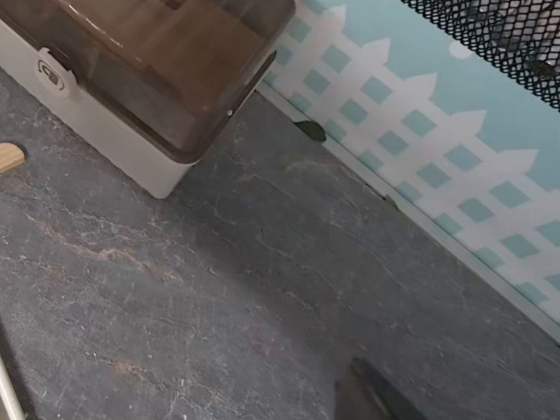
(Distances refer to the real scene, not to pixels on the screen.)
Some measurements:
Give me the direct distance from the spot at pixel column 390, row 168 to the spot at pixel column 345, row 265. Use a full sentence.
The straight-line distance between the spot at pixel column 390, row 168 and the spot at pixel column 345, row 265 is 154 millimetres.

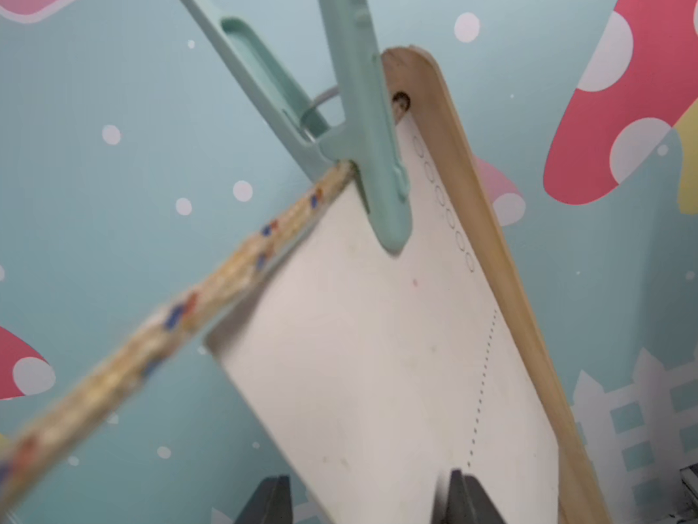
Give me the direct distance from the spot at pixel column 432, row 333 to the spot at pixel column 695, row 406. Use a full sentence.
The straight-line distance between the spot at pixel column 432, row 333 and the spot at pixel column 695, row 406 is 477 millimetres.

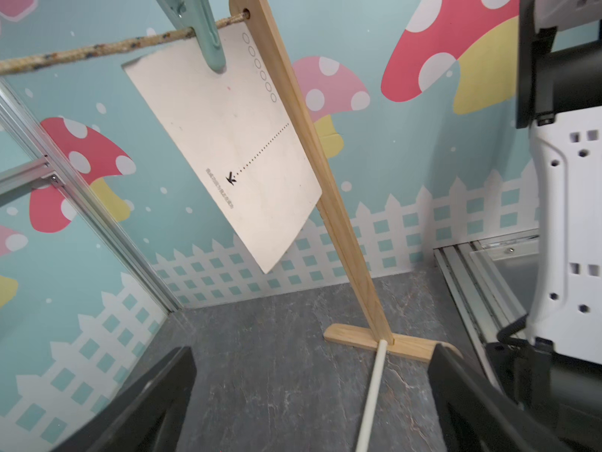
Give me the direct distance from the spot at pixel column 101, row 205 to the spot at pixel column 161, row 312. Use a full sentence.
The straight-line distance between the spot at pixel column 101, row 205 and the spot at pixel column 161, row 312 is 314 millimetres.

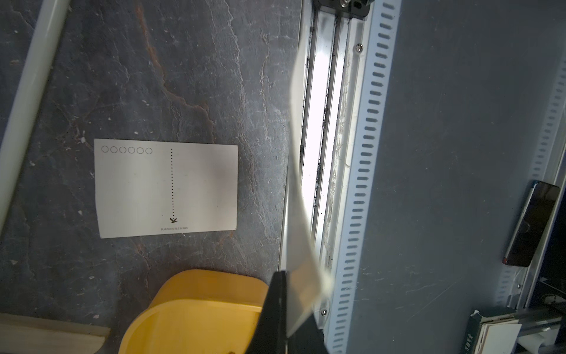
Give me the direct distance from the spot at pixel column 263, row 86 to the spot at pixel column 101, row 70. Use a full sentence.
The straight-line distance between the spot at pixel column 263, row 86 and the spot at pixel column 101, row 70 is 159 millimetres.

